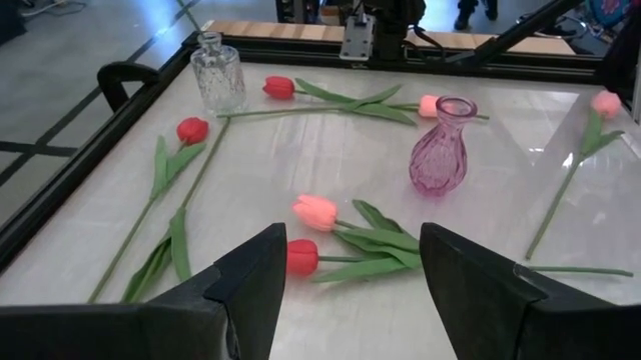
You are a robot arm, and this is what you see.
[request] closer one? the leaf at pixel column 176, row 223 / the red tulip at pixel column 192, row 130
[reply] The leaf.
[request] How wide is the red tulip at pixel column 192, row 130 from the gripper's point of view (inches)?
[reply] 1.5 inches.
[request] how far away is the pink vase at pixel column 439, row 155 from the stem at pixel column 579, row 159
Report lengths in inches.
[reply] 8.7 inches.
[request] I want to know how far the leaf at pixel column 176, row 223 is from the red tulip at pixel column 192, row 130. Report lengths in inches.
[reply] 5.8 inches.
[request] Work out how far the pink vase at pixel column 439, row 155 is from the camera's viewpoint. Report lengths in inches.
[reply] 13.1 inches.
